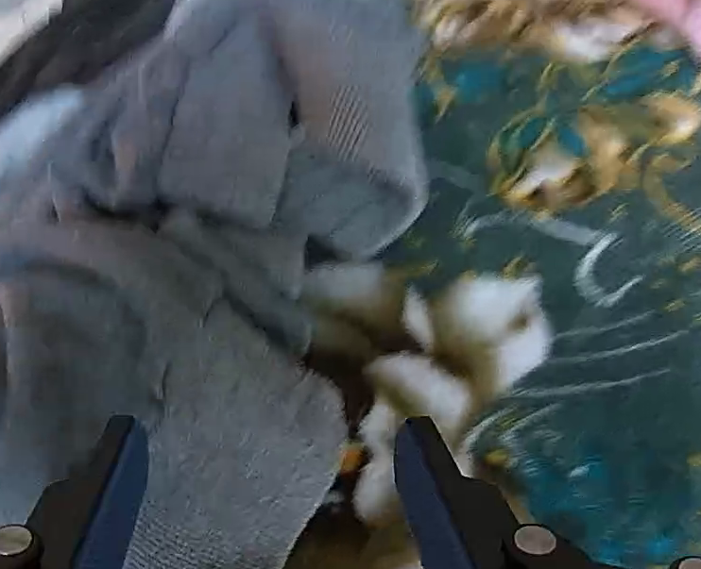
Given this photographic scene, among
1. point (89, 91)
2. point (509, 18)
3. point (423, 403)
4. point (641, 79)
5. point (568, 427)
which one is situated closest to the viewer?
point (568, 427)

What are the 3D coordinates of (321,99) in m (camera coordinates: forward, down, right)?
(0.183, -0.060, -0.008)

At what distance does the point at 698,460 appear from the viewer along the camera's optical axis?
0.139 m

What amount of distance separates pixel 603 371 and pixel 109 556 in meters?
0.148

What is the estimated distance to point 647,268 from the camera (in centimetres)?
18.4

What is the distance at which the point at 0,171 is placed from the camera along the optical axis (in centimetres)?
42.7

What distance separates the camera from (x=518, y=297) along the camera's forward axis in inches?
7.78

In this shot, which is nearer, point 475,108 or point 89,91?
point 475,108

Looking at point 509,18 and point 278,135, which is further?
point 509,18

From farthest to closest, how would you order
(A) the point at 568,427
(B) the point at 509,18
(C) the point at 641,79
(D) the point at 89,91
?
(D) the point at 89,91
(B) the point at 509,18
(C) the point at 641,79
(A) the point at 568,427

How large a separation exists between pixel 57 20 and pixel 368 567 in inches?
18.49

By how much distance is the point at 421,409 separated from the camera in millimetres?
185

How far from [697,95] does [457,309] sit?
157 mm

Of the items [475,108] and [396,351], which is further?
[475,108]

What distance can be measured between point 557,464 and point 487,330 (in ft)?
0.177

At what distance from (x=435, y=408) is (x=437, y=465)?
8.6cm

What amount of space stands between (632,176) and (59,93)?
0.416 meters

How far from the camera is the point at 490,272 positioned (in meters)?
0.208

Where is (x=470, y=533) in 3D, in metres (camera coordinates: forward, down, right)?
(0.082, 0.038, 0.019)

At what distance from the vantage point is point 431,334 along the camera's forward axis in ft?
0.661

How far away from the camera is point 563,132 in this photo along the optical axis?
9.41 inches

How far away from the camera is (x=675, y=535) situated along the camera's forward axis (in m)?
0.130

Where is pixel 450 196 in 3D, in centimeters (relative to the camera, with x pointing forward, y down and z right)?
(23.9, -3.6, 4.2)
